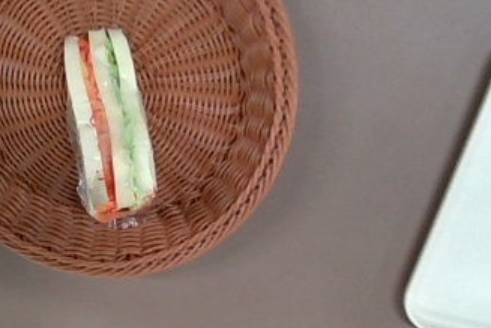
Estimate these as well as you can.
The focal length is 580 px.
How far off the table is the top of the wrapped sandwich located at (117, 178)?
It reaches 120mm.

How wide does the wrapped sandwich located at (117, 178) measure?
Probably around 52mm.

